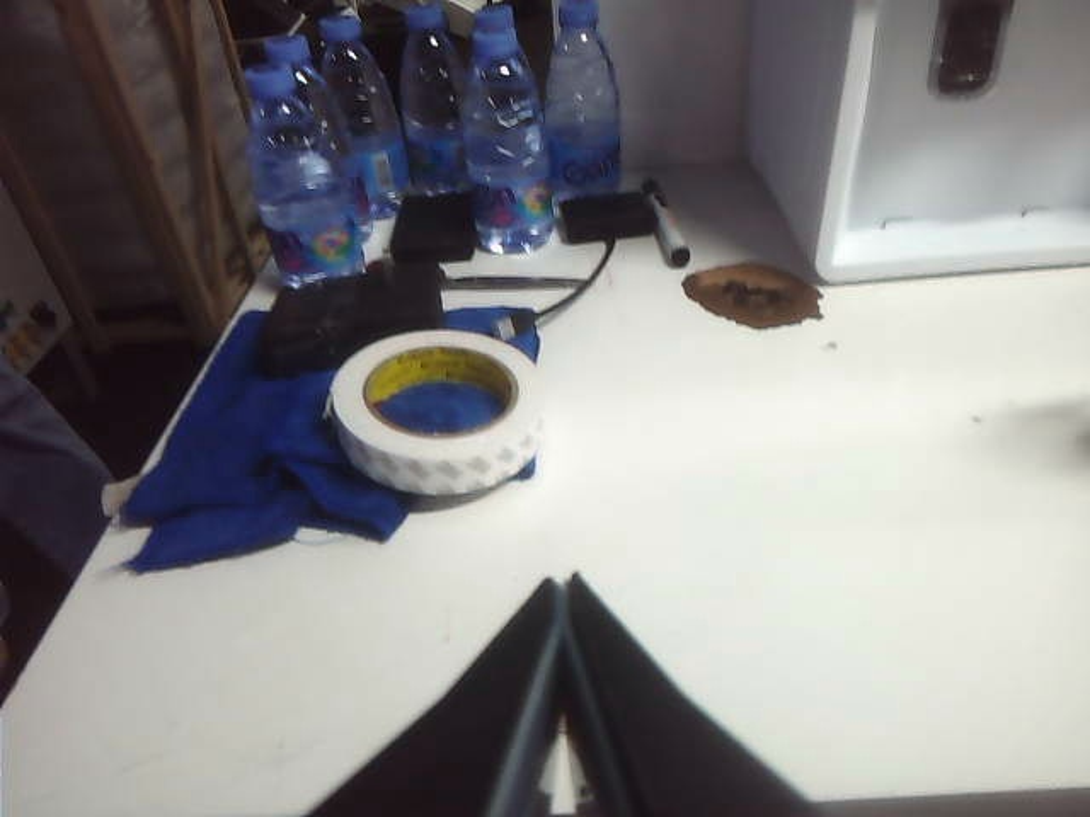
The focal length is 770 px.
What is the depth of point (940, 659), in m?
0.333
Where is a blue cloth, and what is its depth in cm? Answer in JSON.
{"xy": [251, 468], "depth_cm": 44.0}
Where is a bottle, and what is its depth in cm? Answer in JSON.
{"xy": [501, 109], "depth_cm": 58.6}
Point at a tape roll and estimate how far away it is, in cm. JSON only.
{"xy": [411, 460], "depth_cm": 38.9}
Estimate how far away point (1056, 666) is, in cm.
32.6
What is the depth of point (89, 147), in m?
1.714
